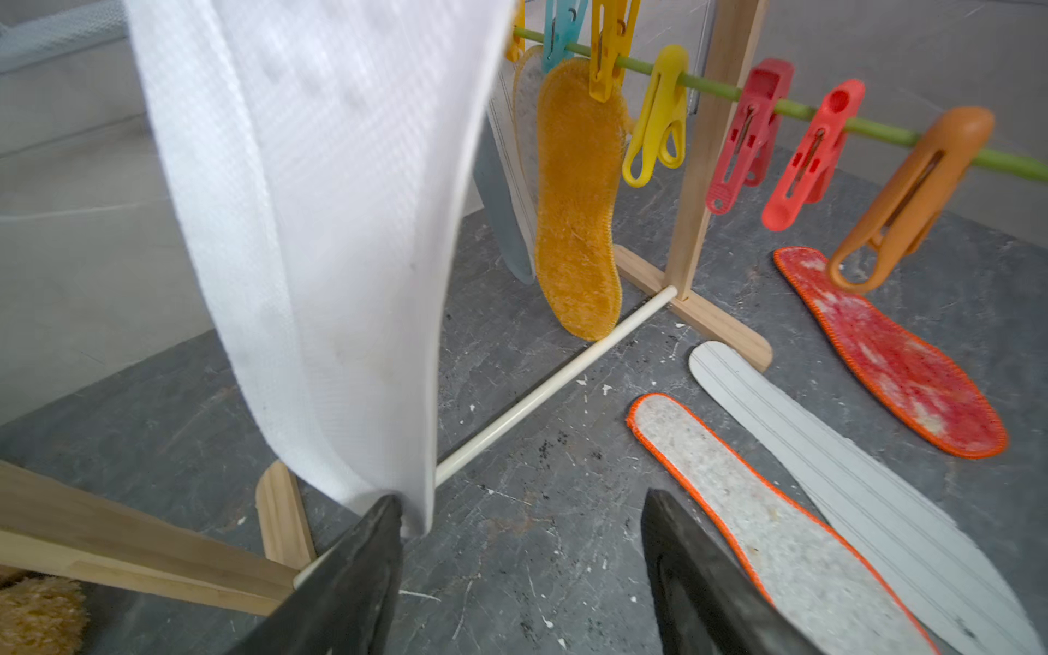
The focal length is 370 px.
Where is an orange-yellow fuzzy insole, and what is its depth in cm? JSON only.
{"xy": [584, 126], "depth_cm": 21.6}
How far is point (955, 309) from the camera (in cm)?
36.8
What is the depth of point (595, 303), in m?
0.321
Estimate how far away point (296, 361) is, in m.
0.081
